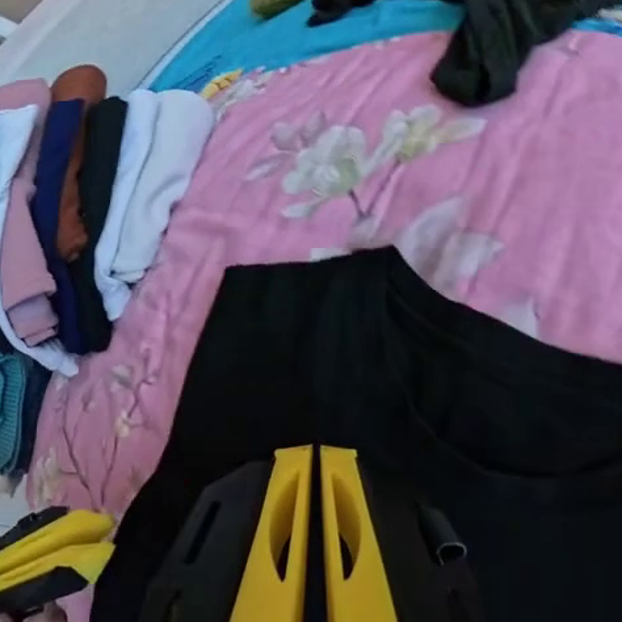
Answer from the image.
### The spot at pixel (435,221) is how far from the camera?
Maybe 9.2 inches.

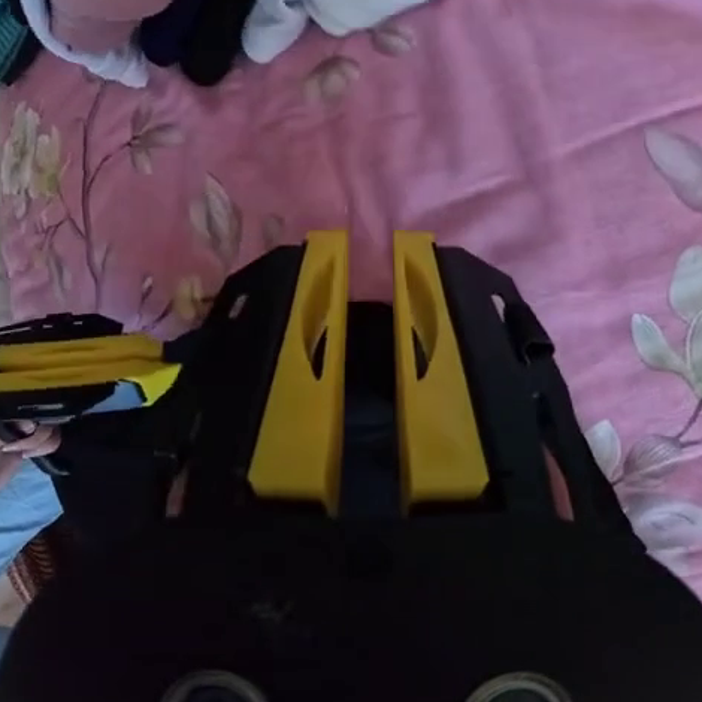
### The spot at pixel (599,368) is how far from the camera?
Maybe 7.5 inches.

